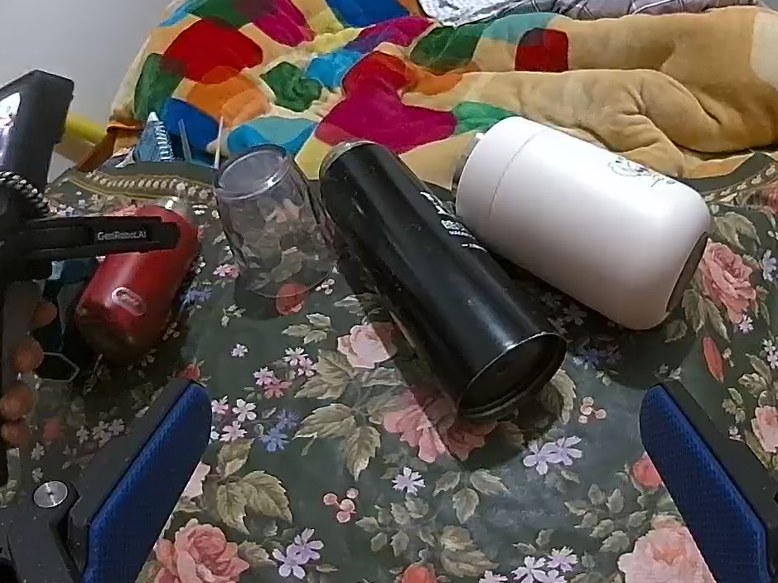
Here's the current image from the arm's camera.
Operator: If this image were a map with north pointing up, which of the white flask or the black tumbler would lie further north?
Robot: the white flask
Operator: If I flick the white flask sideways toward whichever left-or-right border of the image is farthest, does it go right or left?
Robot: left
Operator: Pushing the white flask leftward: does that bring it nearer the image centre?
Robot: yes
